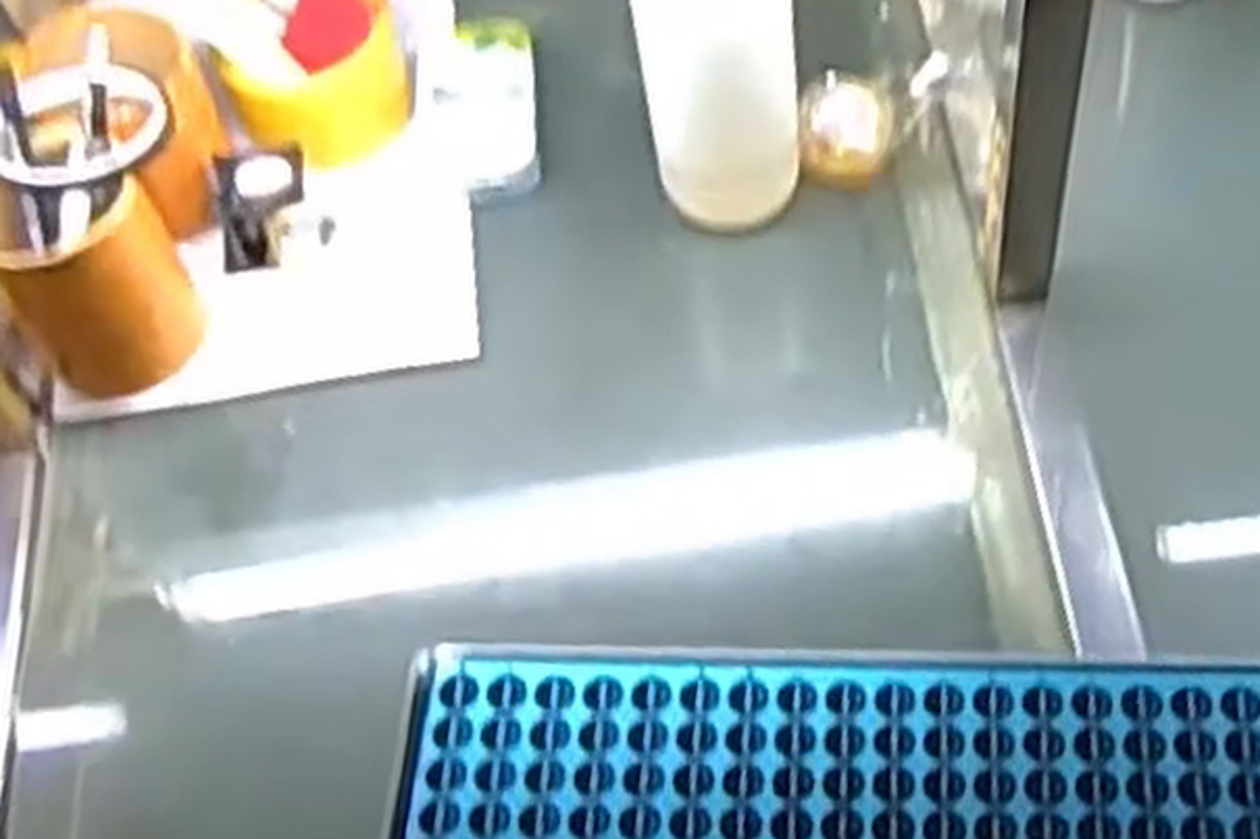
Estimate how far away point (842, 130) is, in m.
0.81
